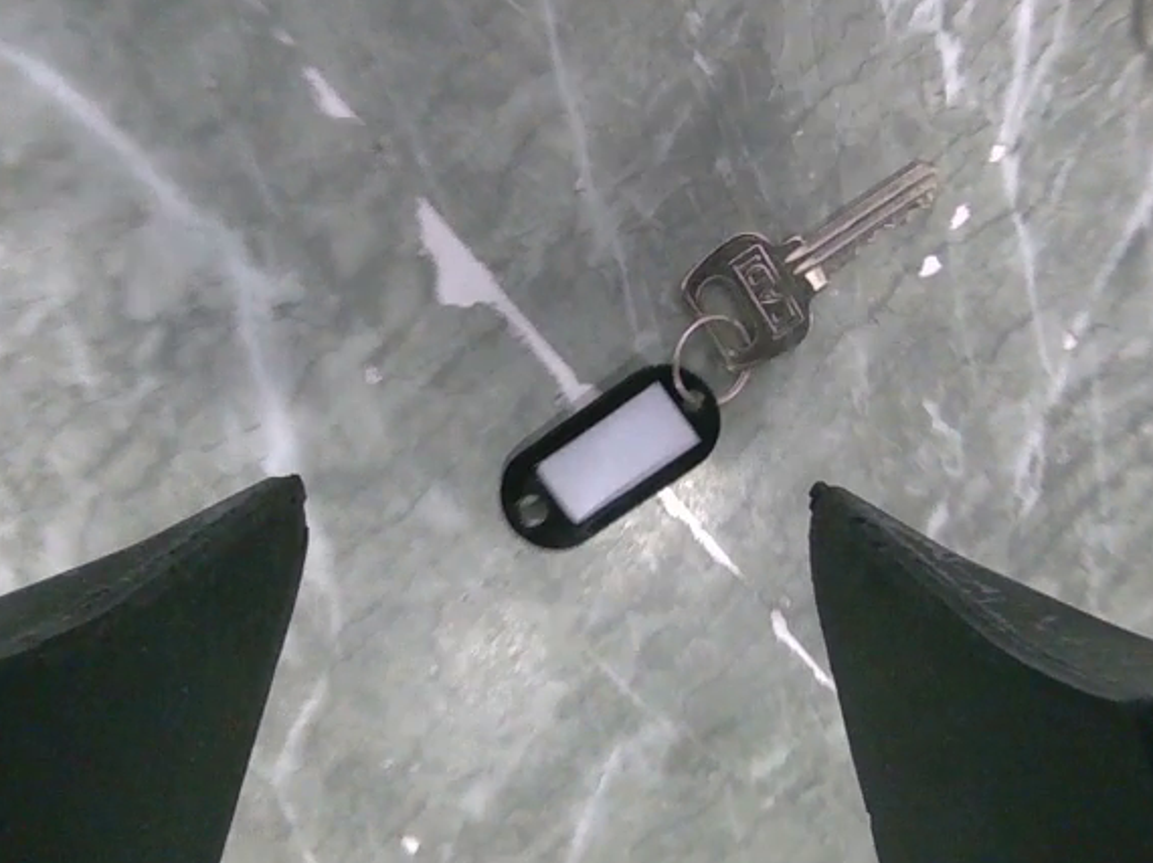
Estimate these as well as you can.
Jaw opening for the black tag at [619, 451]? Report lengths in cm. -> 2.3cm.
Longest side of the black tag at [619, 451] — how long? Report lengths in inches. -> 1.9in.
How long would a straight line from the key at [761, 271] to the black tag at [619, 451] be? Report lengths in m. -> 0.045m.
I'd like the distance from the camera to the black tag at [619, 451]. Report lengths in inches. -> 7.0in.
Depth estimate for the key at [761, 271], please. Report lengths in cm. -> 16.9cm.
